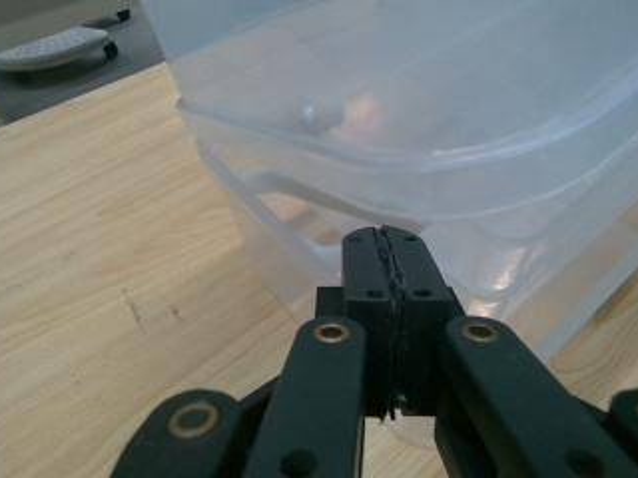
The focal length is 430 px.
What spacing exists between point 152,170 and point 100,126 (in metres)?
0.093

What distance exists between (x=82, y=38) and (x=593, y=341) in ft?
6.146

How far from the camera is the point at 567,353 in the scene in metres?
0.229

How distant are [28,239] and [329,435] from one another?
34.4 centimetres

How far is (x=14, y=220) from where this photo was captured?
334 mm

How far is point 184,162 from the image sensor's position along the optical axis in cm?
36.2

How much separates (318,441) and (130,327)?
0.245m

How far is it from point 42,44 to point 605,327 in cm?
188.9

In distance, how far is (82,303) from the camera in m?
0.280

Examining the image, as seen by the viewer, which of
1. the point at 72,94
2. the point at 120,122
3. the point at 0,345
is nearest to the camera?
the point at 0,345

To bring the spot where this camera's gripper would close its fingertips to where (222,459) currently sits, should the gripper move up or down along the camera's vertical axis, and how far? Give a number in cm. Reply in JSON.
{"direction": "down", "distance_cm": 2.0}

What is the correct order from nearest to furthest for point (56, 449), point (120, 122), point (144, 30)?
point (56, 449)
point (120, 122)
point (144, 30)

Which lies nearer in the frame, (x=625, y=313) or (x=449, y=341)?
(x=449, y=341)

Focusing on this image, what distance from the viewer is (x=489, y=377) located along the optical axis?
0.060 meters

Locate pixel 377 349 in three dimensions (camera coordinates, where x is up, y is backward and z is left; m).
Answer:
(-0.021, -0.080, -0.011)

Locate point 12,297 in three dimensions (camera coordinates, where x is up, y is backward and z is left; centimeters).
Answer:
(-3.9, -28.8, 20.1)

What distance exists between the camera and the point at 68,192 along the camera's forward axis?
349 mm

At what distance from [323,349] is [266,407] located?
0.042ft

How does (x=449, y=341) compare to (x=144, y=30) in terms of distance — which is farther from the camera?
(x=144, y=30)

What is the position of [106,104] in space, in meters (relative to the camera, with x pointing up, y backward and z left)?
(0.132, -0.427, 0.208)

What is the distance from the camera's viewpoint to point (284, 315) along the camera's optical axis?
0.262 meters

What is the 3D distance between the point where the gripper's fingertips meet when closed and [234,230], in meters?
0.211

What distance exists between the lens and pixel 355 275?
0.088 meters

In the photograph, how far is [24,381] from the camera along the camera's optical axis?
249 mm

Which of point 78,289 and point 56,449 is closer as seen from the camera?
point 56,449

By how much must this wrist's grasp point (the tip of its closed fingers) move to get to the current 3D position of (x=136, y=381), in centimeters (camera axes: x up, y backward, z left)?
(-7.3, -13.1, 11.6)

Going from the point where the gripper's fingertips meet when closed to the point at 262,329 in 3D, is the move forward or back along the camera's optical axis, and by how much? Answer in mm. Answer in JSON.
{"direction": "forward", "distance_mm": 145}
